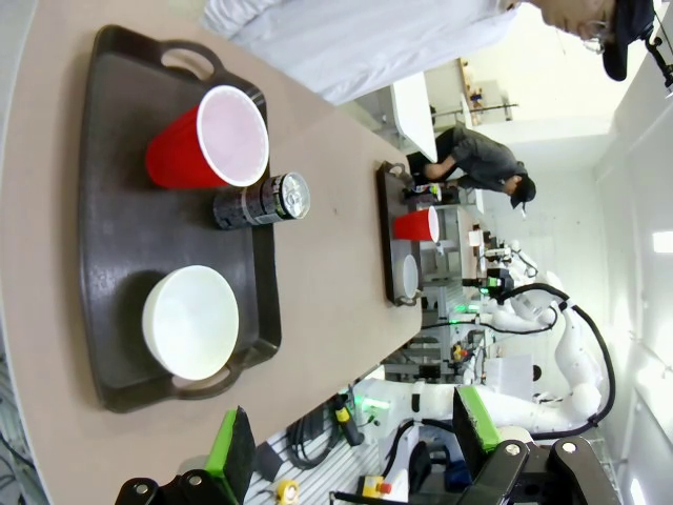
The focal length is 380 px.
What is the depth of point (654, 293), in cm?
267.6
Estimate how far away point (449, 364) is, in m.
2.710
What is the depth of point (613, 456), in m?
3.280
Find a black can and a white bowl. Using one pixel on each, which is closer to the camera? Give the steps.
Black can: at (262, 200), depth ≈ 44.8 cm
White bowl: at (191, 321), depth ≈ 37.4 cm
Compare the depths: 37.4 < 44.8
Closer to the camera: white bowl
